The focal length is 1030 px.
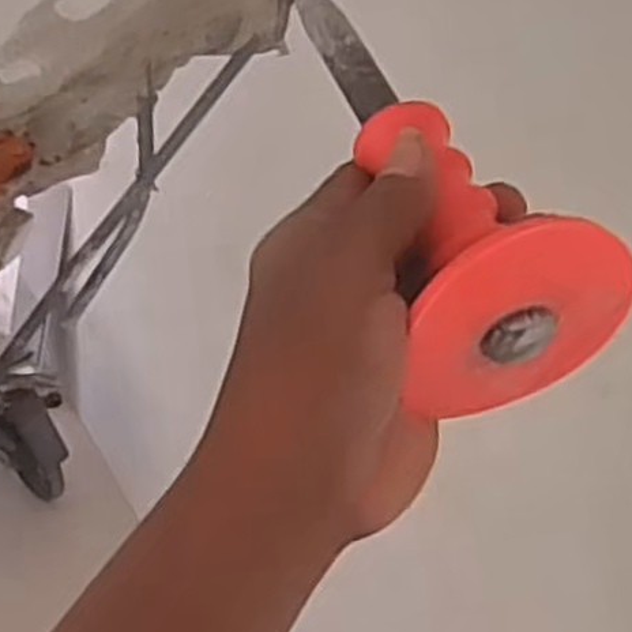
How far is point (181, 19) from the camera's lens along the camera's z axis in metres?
0.450

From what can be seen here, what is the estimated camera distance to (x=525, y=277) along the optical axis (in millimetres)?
288

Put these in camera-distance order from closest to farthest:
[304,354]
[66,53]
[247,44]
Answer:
[304,354] → [66,53] → [247,44]

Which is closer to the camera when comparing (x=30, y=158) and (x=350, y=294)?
(x=350, y=294)

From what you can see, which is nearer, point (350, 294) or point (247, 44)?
point (350, 294)

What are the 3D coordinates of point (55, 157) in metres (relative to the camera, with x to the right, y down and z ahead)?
(-0.132, -0.080, 0.511)

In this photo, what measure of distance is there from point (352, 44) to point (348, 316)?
0.139m

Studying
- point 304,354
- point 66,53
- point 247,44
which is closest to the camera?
point 304,354

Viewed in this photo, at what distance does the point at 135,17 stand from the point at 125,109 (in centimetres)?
8.9

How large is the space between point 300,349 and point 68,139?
284mm

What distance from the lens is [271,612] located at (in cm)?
28.5

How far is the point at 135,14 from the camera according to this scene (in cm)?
41.0

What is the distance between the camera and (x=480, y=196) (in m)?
0.327

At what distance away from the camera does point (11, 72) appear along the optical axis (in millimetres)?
389

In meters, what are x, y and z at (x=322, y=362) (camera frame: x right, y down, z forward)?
(0.002, 0.012, 0.275)

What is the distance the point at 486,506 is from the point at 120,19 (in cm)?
249.2

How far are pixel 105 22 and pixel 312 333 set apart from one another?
0.193 metres

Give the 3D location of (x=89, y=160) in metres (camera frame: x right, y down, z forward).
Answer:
(-0.123, -0.085, 0.549)

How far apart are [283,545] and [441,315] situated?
2.97 inches

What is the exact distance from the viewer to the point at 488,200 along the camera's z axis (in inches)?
12.90

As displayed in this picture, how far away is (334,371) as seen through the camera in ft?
0.900

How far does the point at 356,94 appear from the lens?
1.211ft

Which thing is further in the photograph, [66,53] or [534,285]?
[66,53]
